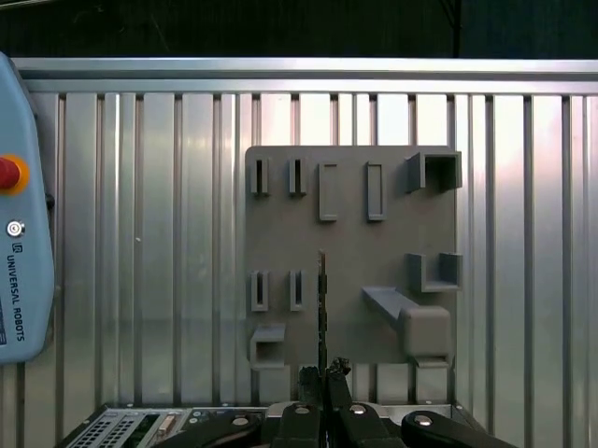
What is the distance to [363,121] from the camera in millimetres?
372

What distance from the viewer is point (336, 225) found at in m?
0.364

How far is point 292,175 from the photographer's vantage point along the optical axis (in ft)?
1.121

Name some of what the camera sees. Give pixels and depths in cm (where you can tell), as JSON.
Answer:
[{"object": "pale blue control box", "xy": [23, 290], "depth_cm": 33.3}, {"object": "thin ram stick", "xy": [322, 309]}, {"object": "grey plastic holder", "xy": [374, 246], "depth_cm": 36.4}, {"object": "red button", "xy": [7, 174]}, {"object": "ribbed metal desk", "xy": [141, 281], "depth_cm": 36.9}]

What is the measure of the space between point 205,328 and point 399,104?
298 millimetres

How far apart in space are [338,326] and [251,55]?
104.2 cm

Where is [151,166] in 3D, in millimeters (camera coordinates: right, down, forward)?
(-146, -62, 369)

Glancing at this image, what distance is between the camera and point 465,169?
37.2 centimetres

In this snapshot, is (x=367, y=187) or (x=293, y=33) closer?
(x=367, y=187)

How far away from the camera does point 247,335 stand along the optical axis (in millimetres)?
365

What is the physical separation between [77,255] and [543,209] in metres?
0.472

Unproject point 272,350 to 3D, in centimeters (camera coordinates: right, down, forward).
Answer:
(-2.4, 11.3, 34.4)

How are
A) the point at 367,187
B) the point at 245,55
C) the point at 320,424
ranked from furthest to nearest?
the point at 245,55
the point at 367,187
the point at 320,424

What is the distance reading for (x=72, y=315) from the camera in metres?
0.368

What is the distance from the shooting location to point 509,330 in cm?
36.9

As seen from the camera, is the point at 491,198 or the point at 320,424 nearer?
the point at 320,424

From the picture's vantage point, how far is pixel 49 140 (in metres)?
0.366

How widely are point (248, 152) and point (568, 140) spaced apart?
0.326 metres
